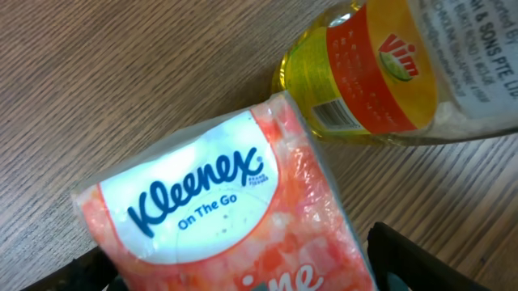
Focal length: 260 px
If the camera moved only as far as the barcode seen at column 333, row 114 is away, would it still fall short of the bottle seen at column 396, row 73?
Answer: No.
If the image were rotated 90 degrees counterclockwise, would the package seen at column 213, row 215 be above or below the bottle seen at column 396, row 73?
Answer: Below.
Looking at this photo directly, which side of the picture is the bottle seen at column 396, row 73 on, right or left?
Answer: Right.
If the image were flipped vertically, which would be further left, the package seen at column 213, row 215 or the barcode seen at column 333, row 114?
Answer: The package.
If a level laser beam moves downward across the image from its top, which of the bottle seen at column 396, row 73 or the package seen at column 213, row 215 does it cross first?
Answer: The bottle.
In 'the bottle seen at column 396, row 73 is ___ the camera than the barcode seen at column 333, row 114', which phrase, closer to or farther from, would make the sentence wrong?
Answer: Farther from.
